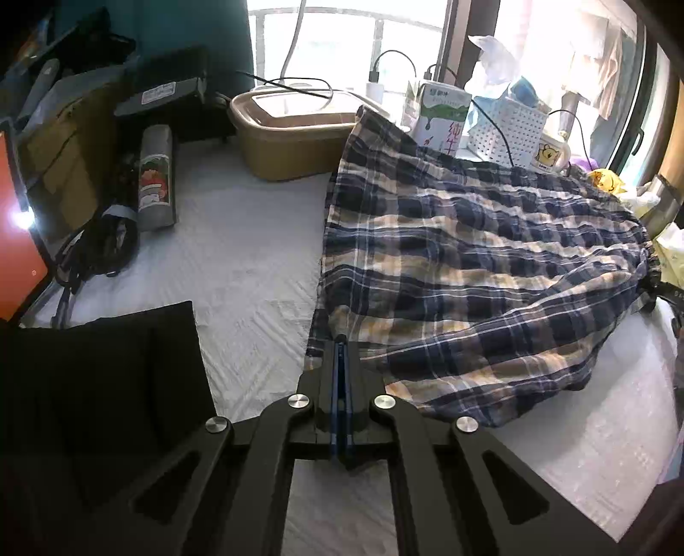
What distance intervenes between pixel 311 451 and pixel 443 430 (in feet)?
0.128

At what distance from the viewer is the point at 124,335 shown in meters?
0.107

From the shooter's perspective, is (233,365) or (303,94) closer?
(233,365)

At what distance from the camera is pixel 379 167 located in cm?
20.5

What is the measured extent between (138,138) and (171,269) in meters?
0.133

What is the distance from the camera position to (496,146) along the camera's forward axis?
286mm

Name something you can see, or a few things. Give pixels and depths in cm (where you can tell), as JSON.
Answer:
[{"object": "white perforated basket", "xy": [509, 124], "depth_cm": 25.7}, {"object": "black cloth", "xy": [107, 364]}, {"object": "milk carton", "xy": [440, 116], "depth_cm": 22.7}, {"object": "white bed cover", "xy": [240, 265], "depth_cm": 15.5}, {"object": "grey tube", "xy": [156, 180], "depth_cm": 15.5}, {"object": "tan lidded box", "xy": [295, 137], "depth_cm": 18.6}]

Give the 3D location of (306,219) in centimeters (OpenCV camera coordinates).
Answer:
(-2.4, -4.7, 18.8)

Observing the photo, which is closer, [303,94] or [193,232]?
[193,232]

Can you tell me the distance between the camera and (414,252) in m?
0.162

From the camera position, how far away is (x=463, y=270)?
160 mm

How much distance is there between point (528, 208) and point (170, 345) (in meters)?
0.322

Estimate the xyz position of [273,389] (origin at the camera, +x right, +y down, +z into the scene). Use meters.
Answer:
(-0.029, 0.047, 0.109)

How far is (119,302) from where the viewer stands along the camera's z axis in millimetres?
127

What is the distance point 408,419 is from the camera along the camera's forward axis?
6.7 centimetres

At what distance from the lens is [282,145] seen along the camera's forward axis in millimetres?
197

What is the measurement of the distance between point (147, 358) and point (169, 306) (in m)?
0.035
